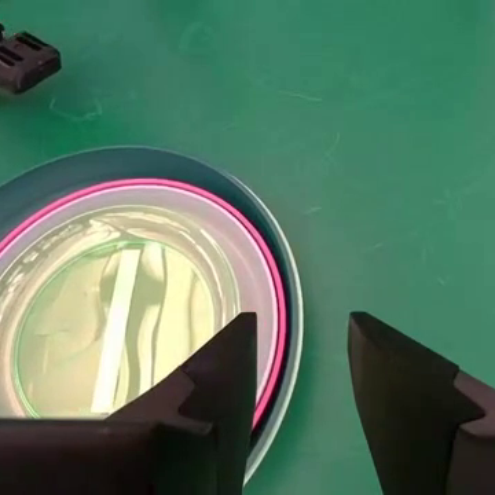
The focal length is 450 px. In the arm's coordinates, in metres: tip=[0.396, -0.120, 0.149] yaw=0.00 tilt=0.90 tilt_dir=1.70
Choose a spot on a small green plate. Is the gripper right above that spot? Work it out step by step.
Small green plate: at (112, 323)
Going straight down, the gripper lands at: (325, 428)
Error right in the image ≈ -0.122 m
Error up in the image ≈ 0.059 m
Image right, in the arm's axes = (cos(yaw), sin(yaw)) = (cos(0.00), sin(0.00)) = (1.000, 0.000)
Image up, in the arm's axes = (-sin(yaw), cos(yaw)) = (0.000, 1.000)
Move = error right × image right + error up × image up = -0.122 × (1.000, 0.000) + 0.059 × (0.000, 1.000) = (-0.122, 0.059) m
Target = tip + move = (0.396, -0.120) + (-0.122, 0.059) = (0.274, -0.061) m
Length of the move = √((-0.122)² + 0.059²) = 0.136 m
Lined up (within 0.02 m)? 0.136 ≥ 0.02, so no
